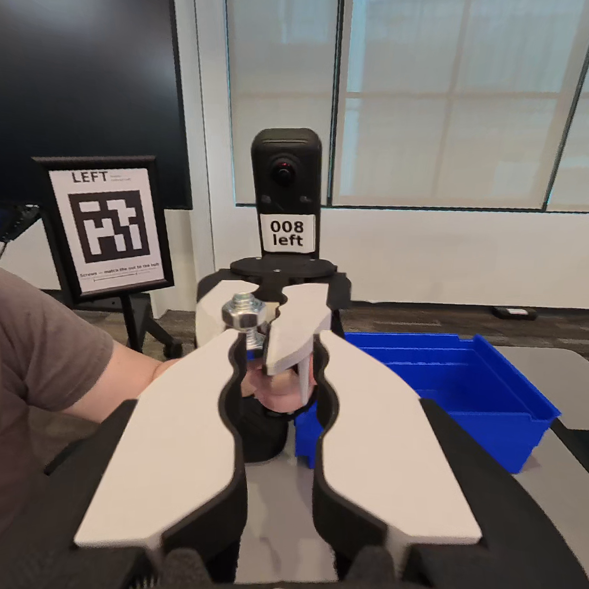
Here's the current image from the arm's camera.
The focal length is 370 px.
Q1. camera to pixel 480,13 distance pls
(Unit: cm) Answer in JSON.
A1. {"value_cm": 261.5}

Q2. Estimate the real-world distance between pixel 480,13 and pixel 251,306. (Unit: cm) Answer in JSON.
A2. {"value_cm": 317.8}

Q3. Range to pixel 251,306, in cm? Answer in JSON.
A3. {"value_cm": 15.2}

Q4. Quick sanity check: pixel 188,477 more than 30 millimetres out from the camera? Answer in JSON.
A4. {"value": true}

